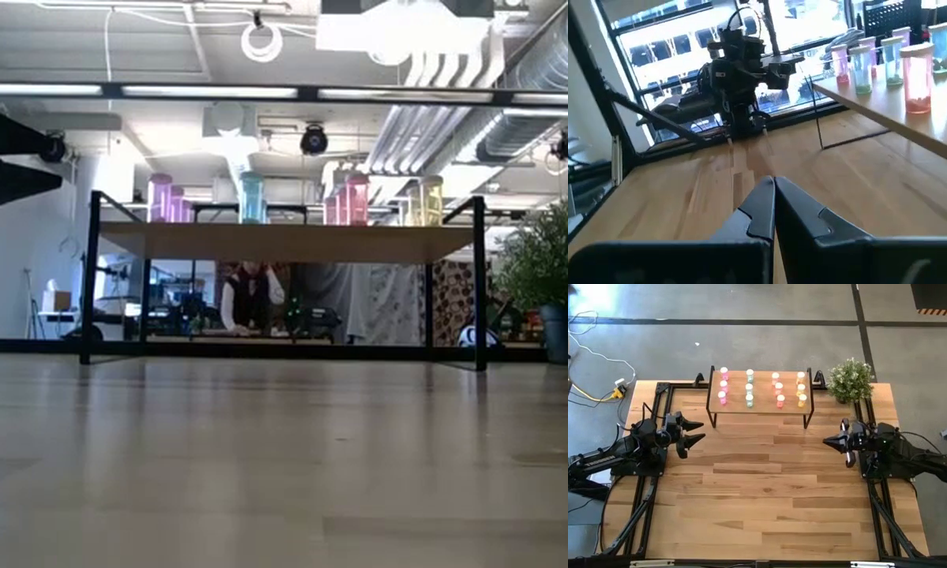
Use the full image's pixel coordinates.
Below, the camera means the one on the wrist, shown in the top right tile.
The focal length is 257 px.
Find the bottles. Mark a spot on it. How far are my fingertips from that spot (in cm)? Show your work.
Where the fingertips would meet: pixel (777, 185), depth ≈ 10.9 cm
Bottles: pixel (918, 75), depth ≈ 23.7 cm
Ahead = object depth - fingertip depth = 23.7 - 10.9 = 12.8 cm
Right of the fingertips ≈ 14.4 cm
Down from the fingertips ≈ -8.1 cm
Distance = sqrt(ahead^2 + right^2 + down^2) = sqrt(12.8^2 + 14.4^2 + (-8.1)^2) = 20.9 cm
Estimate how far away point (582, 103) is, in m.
2.599
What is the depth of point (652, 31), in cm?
313.3
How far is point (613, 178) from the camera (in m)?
0.685
